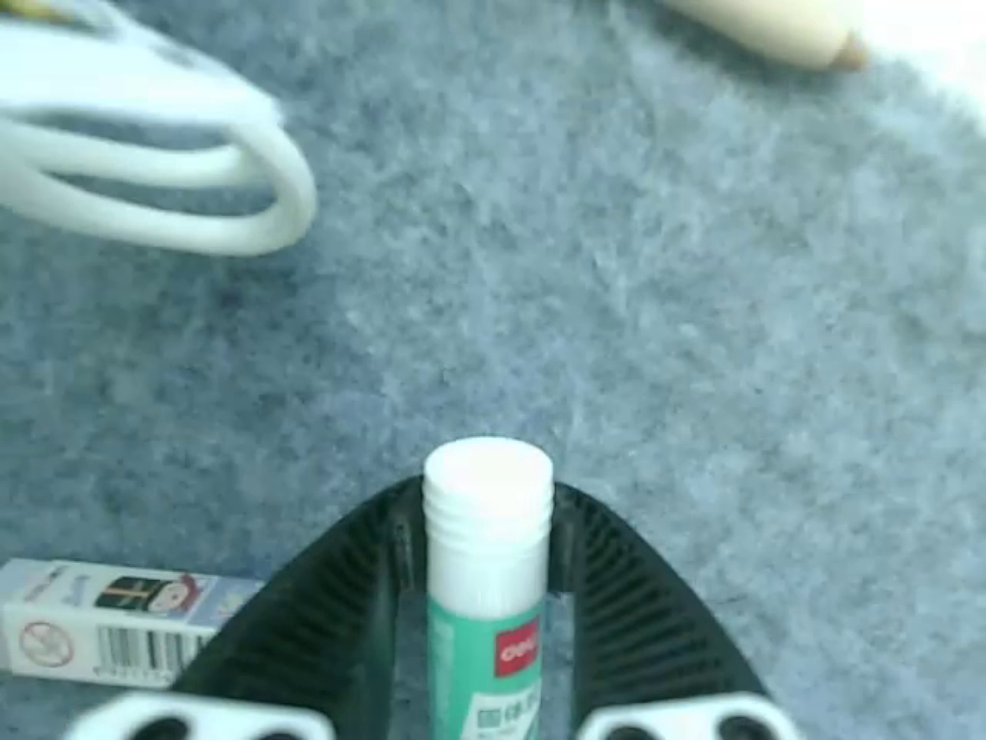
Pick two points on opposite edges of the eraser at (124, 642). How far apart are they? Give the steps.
Real span ≈ 2.1 cm
Edges: (120, 684), (132, 568)
Span in pixels = sqrt((132 - 120)^2 + (684 - 568)^2) = 117 px
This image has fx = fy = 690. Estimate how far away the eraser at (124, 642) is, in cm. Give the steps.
Depth = focal length * real span / span in pixels = 690 * 2.1 / 117 = 12.4 cm
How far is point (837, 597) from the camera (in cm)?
14.3
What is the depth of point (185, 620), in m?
0.128
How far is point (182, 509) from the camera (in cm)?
13.9
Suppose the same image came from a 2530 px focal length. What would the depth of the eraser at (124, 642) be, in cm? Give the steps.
Depth = focal length * real span / span in pixels = 2530 * 2.1 / 117 = 45.4 cm
